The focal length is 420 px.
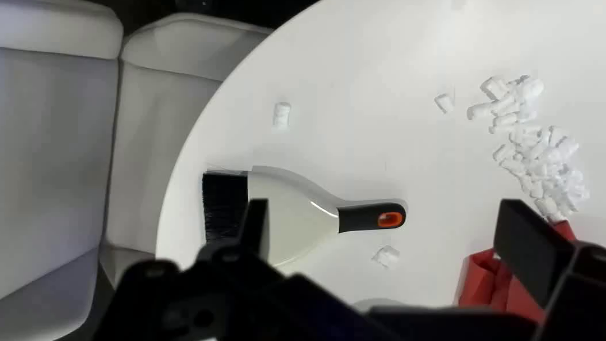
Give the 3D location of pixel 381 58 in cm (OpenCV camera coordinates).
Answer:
(10.3, -14.8, 55.6)

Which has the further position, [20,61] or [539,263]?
[20,61]

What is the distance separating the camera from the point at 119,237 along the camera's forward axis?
85.2 centimetres

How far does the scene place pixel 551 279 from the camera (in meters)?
0.128

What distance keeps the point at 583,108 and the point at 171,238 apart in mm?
614

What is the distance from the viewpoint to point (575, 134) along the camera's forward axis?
0.618m

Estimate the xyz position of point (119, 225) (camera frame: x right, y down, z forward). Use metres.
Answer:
(-0.369, 0.111, 0.847)

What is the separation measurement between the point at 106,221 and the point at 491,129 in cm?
73.1

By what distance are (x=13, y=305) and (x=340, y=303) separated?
75.6 cm

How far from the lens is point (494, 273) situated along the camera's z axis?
0.676m

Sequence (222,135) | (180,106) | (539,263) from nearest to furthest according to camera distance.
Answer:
(539,263)
(222,135)
(180,106)

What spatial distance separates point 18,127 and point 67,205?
0.623 feet

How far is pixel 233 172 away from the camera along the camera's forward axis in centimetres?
57.6

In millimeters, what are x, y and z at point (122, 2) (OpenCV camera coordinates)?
(-482, -450, 1124)

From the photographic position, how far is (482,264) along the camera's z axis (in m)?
0.670

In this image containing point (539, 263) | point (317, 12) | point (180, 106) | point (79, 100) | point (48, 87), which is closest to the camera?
point (539, 263)

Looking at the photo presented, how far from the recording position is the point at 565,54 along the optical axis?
0.575m

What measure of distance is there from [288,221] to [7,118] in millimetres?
404

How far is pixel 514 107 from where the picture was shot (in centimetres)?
59.9

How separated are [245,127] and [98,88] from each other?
34.1 centimetres

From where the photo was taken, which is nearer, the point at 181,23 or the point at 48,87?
the point at 48,87

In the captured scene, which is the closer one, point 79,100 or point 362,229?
point 362,229

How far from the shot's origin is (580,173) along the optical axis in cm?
63.6
